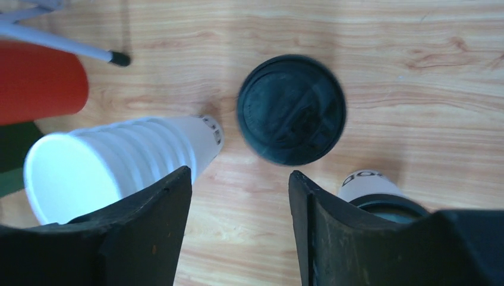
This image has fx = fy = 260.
[INFO] the lid located at (291,108) camera range: 19.5 centimetres.
[INFO] left/right shift for the lid located at (291,108): Right by 3.8 centimetres.
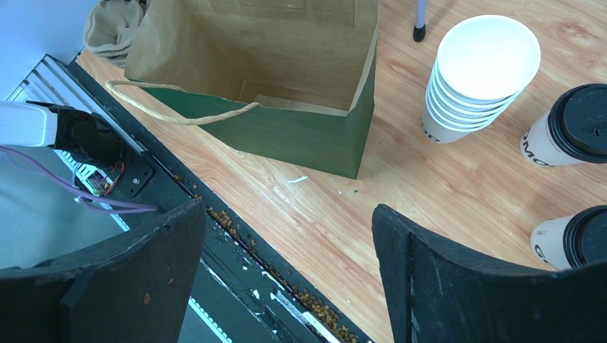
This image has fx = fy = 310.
[INFO] the paper bag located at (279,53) camera range: 38.3 centimetres.
[INFO] left/right shift for the paper bag: Left by 2.1 centimetres.
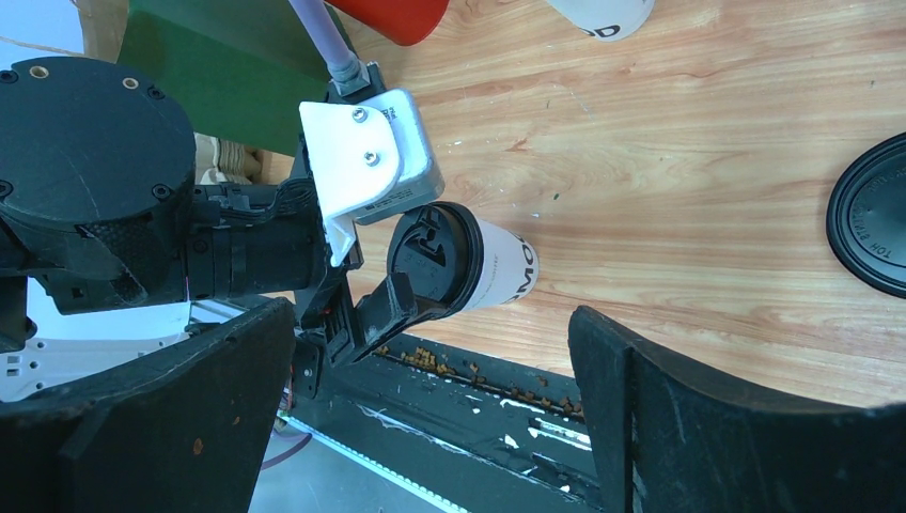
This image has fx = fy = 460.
[INFO] the white paper cup located at (608,20) camera range: 35.4 centimetres.
[INFO] left/right shift for the white paper cup located at (608,20): Right by 12.9 centimetres.
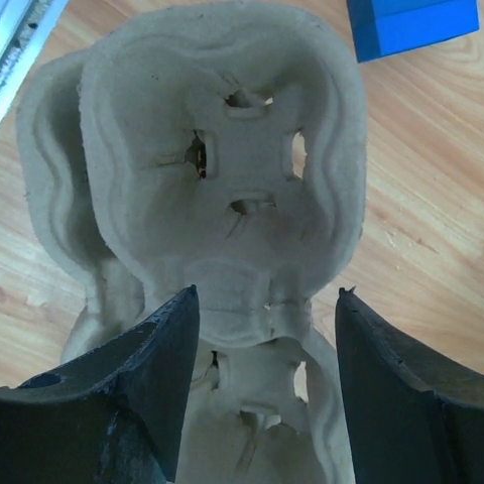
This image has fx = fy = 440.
[INFO] the blue brick camera range: 23.9 centimetres.
[INFO] left/right shift for the blue brick: Right by 7.1 centimetres.
